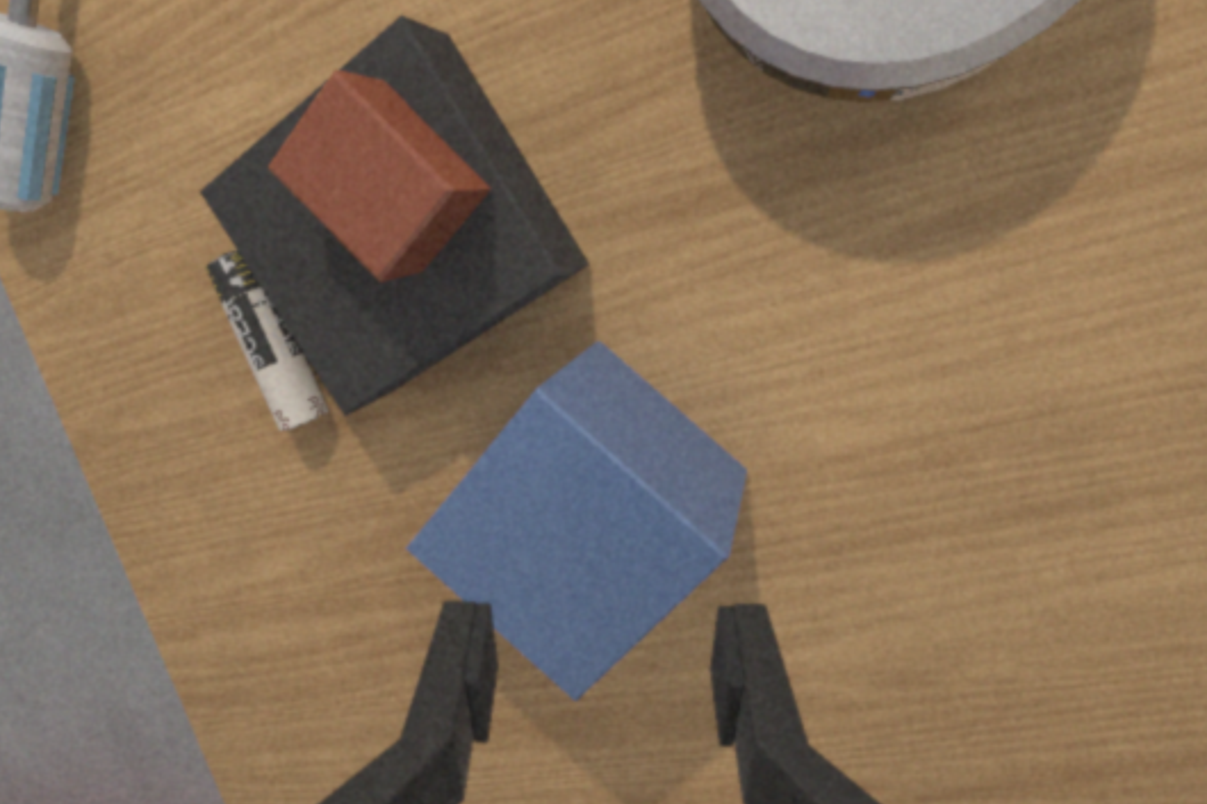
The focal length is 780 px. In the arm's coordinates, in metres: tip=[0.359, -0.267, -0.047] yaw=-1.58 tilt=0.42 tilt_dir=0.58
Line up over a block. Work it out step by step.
Block: at (586, 520)
Going straight down, the gripper lands at: (637, 561)
Error right in the image: about -0.011 m
Error up in the image: about 0.008 m
Image right, in the arm's axes = (cos(yaw), sin(yaw)) = (cos(-1.58), sin(-1.58)) = (-0.009, -1.000)
Image up, in the arm's axes = (-sin(yaw), cos(yaw)) = (1.000, -0.009)
Move = error right * image right + error up * image up = -0.011 * (-0.009, -1.000) + 0.008 * (1.000, -0.009) = (0.008, 0.011) m
Target = tip + move = (0.359, -0.267) + (0.008, 0.011) = (0.367, -0.256) m
Distance to move = sqrt(0.008^2 + 0.011^2) = 0.014 m
Already lined up (within 0.02 m)? 0.014 < 0.02, so yes
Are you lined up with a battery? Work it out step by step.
Battery: at (267, 345)
Going straight down, the gripper lands at: (637, 561)
Error right in the image: about -0.112 m
Error up in the image: about 0.031 m
Image right, in the arm's axes = (cos(yaw), sin(yaw)) = (cos(-1.58), sin(-1.58)) = (-0.009, -1.000)
Image up, in the arm's axes = (-sin(yaw), cos(yaw)) = (1.000, -0.009)
Move = error right * image right + error up * image up = -0.112 * (-0.009, -1.000) + 0.031 * (1.000, -0.009) = (0.032, 0.112) m
Target = tip + move = (0.359, -0.267) + (0.032, 0.112) = (0.391, -0.155) m
Distance to move = sqrt(0.032^2 + 0.112^2) = 0.116 m
Lined up (within 0.02 m)? 0.116 >= 0.02, so no
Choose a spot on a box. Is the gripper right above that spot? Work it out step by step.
Box: at (433, 301)
Going straight down, the gripper lands at: (637, 561)
Error right in the image: about -0.055 m
Error up in the image: about 0.047 m
Image right, in the arm's axes = (cos(yaw), sin(yaw)) = (cos(-1.58), sin(-1.58)) = (-0.009, -1.000)
Image up, in the arm's axes = (-sin(yaw), cos(yaw)) = (1.000, -0.009)
Move = error right * image right + error up * image up = -0.055 * (-0.009, -1.000) + 0.047 * (1.000, -0.009) = (0.047, 0.055) m
Target = tip + move = (0.359, -0.267) + (0.047, 0.055) = (0.406, -0.212) m
Distance to move = sqrt(0.047^2 + 0.055^2) = 0.072 m
Lined up (within 0.02 m)? 0.072 >= 0.02, so no
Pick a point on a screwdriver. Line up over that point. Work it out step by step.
Screwdriver: at (12, 89)
Going straight down, the gripper lands at: (637, 561)
Error right in the image: about -0.177 m
Error up in the image: about 0.097 m
Image right, in the arm's axes = (cos(yaw), sin(yaw)) = (cos(-1.58), sin(-1.58)) = (-0.009, -1.000)
Image up, in the arm's axes = (-sin(yaw), cos(yaw)) = (1.000, -0.009)
Move = error right * image right + error up * image up = -0.177 * (-0.009, -1.000) + 0.097 * (1.000, -0.009) = (0.099, 0.176) m
Target = tip + move = (0.359, -0.267) + (0.099, 0.176) = (0.458, -0.091) m
Distance to move = sqrt(0.099^2 + 0.176^2) = 0.202 m
Already lined up (within 0.02 m)? 0.202 >= 0.02, so no
